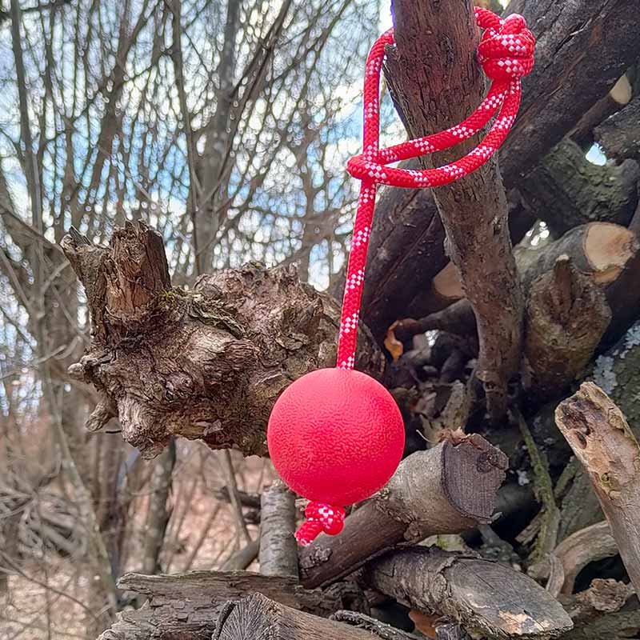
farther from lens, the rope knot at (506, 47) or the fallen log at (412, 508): The fallen log
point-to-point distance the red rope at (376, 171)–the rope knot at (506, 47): 0.08 m
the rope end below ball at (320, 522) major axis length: 0.03 m
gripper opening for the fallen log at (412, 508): 0.04 m
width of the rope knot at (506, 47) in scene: 0.03 m
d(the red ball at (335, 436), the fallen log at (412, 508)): 0.16 m
